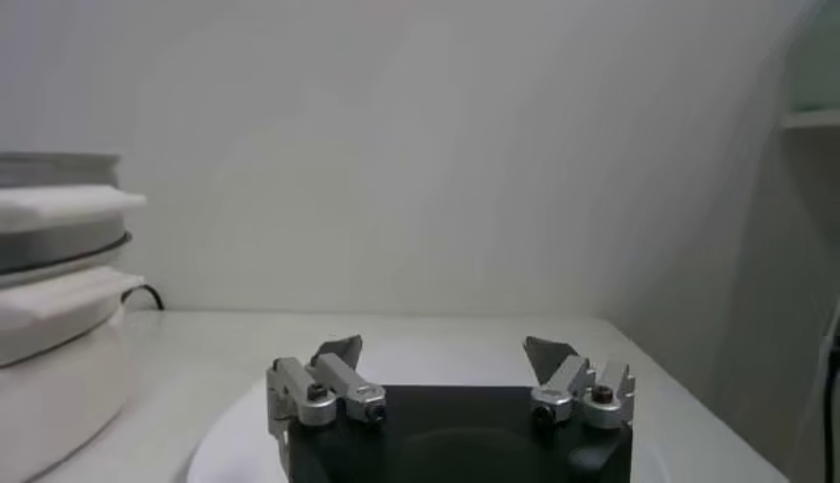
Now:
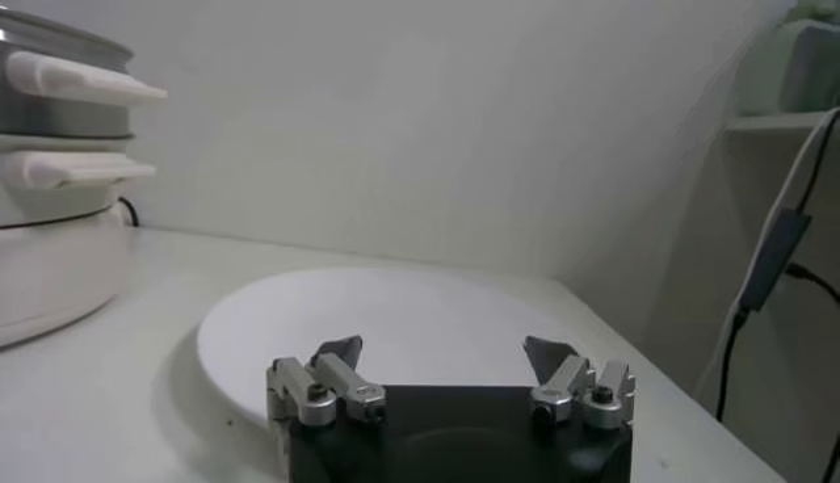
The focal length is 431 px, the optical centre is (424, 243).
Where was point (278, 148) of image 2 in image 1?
[290, 215]
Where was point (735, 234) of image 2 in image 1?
[810, 243]
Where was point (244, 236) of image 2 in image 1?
[266, 307]
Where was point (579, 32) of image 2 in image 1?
[593, 49]
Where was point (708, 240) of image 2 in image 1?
[776, 254]
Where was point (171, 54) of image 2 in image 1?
[176, 136]
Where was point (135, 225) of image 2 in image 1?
[160, 307]
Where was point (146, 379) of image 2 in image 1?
out of view
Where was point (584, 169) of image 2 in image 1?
[619, 194]
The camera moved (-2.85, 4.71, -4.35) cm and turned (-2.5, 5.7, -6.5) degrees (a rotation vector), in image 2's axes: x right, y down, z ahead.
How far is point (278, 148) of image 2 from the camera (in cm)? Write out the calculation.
In image 1: (290, 215)
Lens distortion: small
Without the rotation = (290, 215) rotated by (2.5, -5.7, 6.5) degrees = (246, 177)
Disparity in x = 246 − 278 = -32 px
Pixels from centre = 246 − 424 = -178 px
Depth = (focal length × move right − pixels from centre × move ahead) / disparity = (431 × (-2.85) − (-178) × (-4.35)) / (-32) = (-1228.35 − 774.3) / (-32) = -2002.65 / (-32) = 62.6 cm
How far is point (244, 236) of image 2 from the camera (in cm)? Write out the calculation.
In image 1: (266, 307)
Lens distortion: small
Without the rotation = (266, 307) rotated by (2.5, -5.7, 6.5) degrees = (211, 269)
Disparity in x = 211 − 244 = -33 px
Pixels from centre = 211 − 424 = -213 px
Depth = (focal length × move right − pixels from centre × move ahead) / disparity = (431 × (-2.85) − (-213) × (-4.35)) / (-33) = (-1228.35 − 926.55) / (-33) = -2154.9 / (-33) = 65.3 cm
